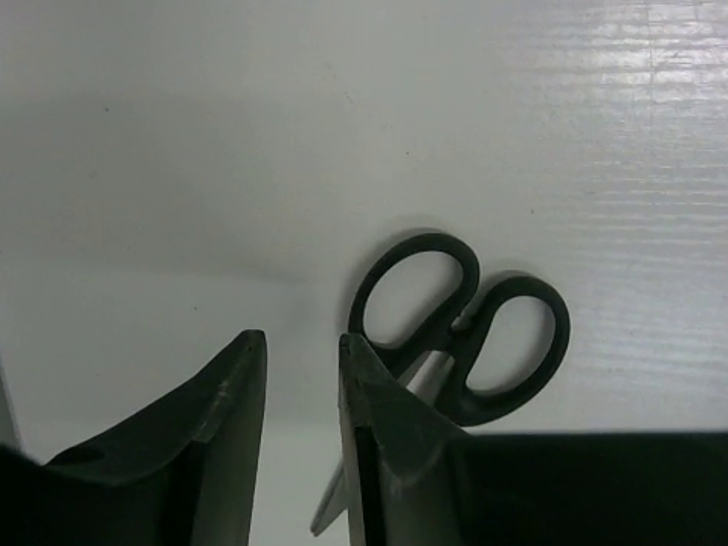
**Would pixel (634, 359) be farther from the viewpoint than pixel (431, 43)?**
yep

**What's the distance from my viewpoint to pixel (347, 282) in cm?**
16.8 cm

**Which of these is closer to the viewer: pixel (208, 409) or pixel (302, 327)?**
pixel (208, 409)

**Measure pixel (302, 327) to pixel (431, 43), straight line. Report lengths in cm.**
8.4 cm

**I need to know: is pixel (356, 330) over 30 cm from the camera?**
nope

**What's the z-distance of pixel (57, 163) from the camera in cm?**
16.1 cm

